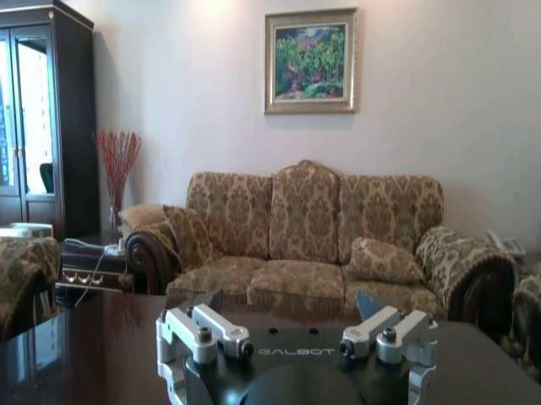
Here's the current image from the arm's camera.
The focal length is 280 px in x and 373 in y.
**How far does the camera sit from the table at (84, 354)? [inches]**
33.5

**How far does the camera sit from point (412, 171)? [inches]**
88.9

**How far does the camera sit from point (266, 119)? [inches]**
97.5

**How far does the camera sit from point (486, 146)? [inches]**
84.0

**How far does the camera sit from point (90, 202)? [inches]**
107.7

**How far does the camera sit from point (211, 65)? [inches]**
99.9

